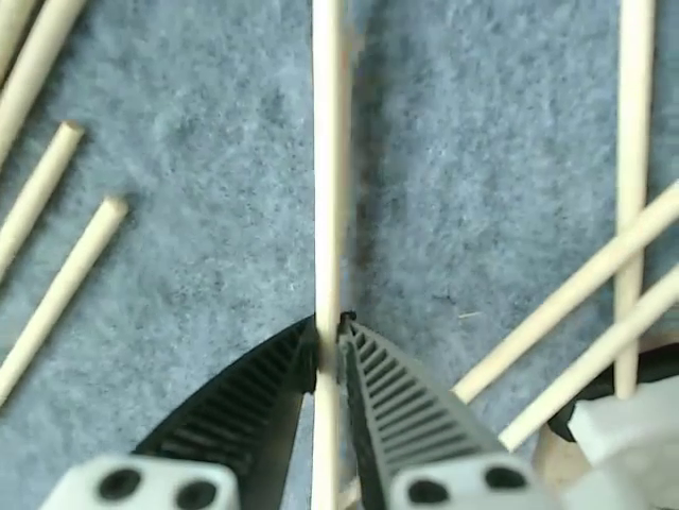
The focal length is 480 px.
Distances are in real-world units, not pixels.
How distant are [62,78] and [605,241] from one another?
0.425 ft

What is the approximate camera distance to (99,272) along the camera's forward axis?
128 millimetres

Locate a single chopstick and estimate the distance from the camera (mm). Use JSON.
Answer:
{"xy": [327, 159], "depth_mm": 106}

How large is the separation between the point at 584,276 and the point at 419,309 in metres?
0.04

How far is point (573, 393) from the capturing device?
0.13 m

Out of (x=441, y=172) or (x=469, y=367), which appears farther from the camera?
(x=469, y=367)

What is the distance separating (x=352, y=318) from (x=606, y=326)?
0.211 ft

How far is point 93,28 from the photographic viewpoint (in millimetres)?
102

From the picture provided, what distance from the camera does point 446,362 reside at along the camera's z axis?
0.427ft

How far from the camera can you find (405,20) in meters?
0.10

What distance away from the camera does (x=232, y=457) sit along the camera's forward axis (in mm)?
82

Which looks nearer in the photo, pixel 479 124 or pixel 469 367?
pixel 479 124

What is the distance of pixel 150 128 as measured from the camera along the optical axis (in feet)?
0.36

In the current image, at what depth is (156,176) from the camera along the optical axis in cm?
11.5

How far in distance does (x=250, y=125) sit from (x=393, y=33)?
0.04m

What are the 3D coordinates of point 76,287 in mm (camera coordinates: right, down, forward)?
(-70, 9, 129)

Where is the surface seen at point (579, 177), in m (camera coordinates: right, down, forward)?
(0.053, -0.017, 0.107)
